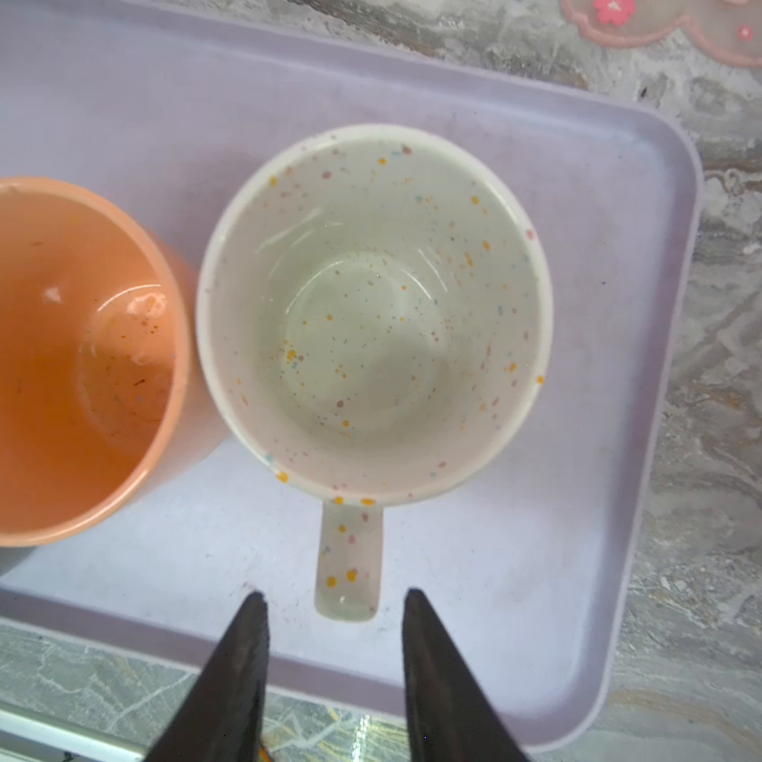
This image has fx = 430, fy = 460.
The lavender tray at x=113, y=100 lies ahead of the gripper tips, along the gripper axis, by 17.4 cm.
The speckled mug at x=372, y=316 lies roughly 12.7 cm from the fingertips.
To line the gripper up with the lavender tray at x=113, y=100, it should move 10.5 cm to the left and 10.6 cm up.
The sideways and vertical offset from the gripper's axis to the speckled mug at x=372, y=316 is 1.8 cm to the right and 2.2 cm up.
